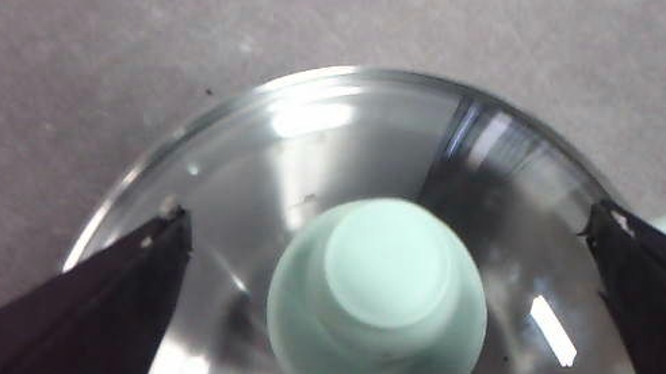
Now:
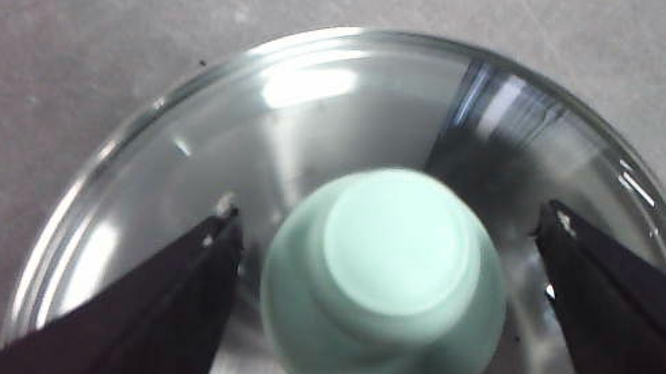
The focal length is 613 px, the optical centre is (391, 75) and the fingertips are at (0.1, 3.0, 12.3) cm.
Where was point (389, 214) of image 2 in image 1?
[383, 239]
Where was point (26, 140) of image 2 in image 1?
[40, 165]
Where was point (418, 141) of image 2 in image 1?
[413, 171]
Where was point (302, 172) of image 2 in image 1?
[305, 198]
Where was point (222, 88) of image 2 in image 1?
[232, 121]
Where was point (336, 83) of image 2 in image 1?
[336, 116]
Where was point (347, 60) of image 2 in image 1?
[346, 96]
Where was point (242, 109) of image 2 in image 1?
[251, 140]
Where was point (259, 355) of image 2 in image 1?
[263, 373]
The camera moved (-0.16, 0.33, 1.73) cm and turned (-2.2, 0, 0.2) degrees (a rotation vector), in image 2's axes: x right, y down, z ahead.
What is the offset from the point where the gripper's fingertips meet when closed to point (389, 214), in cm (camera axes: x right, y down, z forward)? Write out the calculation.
Same point in image 1: (383, 239)
Lens distortion: small
Corrected for the turn = (383, 239) rotated by (2.2, 0, -0.2) degrees = (384, 214)
Parallax in x = 384 - 389 = -5 px, too small to triangulate
Depth ≈ 11.0 cm
Right of the camera = (x - centre x) × depth / focal length = (389 - 391) × 11.0 / 613 = 0.0 cm
Down from the camera = (y - centre y) × depth / focal length = (214 - 75) × 11.0 / 613 = 2.5 cm
From the fingertips = (right, down, depth) - fingertips = (0.0, 2.5, 11.0) - (0.1, 3.0, 12.3) = (-0.1, -0.5, -1.3) cm
Is that point where the fingertips would close? yes
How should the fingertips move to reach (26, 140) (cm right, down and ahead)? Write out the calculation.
Same point in image 1: (40, 165)
Lens distortion: small
Corrected for the turn = (40, 165) rotated by (2.2, 0, -0.2) degrees = (42, 142)
Parallax in x = 42 - 26 = 16 px
Pixels from centre = 42 - 391 = -349 px
Depth = (focal length × move right - pixels from centre × move ahead) / parallax = (613 × (-0.16) - (-349) × 1.73) / 16 = (-98.08 - (-603.77)) / 16 = 505.69 / 16 = 31.6 cm
Right of the camera = (x - centre x) × depth / focal length = (26 - 391) × 31.6 / 613 = -18.8 cm
Down from the camera = (y - centre y) × depth / focal length = (140 - 75) × 31.6 / 613 = 3.4 cm
From the fingertips = (right, down, depth) - fingertips = (-18.8, 3.4, 31.6) - (0.1, 3.0, 12.3) = (-18.9, 0.4, 19.3) cm
Is that point where the fingertips would close? no
